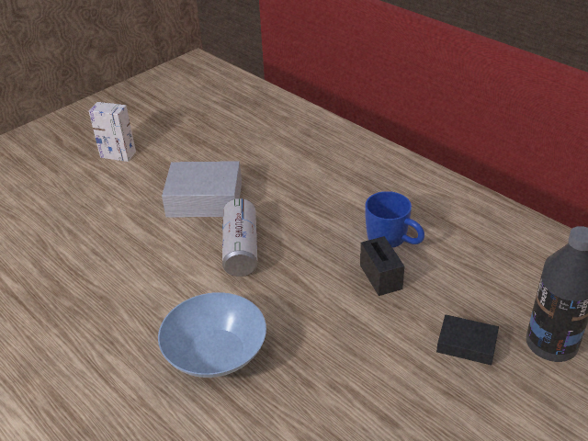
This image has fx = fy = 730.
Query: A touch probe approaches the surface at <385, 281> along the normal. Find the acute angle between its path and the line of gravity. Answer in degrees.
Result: 90
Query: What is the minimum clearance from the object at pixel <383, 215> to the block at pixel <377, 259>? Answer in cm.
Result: 2
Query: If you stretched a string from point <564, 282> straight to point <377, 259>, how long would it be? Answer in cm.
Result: 27
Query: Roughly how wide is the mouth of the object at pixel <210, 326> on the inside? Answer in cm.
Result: 14
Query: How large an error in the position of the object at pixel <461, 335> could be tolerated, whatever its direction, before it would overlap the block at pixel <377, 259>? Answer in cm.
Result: 9
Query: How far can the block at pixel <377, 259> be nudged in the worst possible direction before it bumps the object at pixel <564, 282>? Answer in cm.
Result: 18
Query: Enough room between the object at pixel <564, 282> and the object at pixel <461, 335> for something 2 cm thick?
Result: yes
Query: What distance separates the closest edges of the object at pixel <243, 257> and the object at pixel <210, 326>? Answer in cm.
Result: 8
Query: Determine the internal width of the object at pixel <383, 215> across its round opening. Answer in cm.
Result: 7
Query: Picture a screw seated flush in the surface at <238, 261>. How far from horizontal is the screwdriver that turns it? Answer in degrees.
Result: 0
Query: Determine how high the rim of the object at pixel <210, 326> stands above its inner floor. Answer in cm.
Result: 4
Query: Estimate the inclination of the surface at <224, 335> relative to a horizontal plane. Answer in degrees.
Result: 1
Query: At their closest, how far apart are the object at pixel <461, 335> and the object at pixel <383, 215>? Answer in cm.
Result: 14
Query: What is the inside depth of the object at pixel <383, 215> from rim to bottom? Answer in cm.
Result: 5
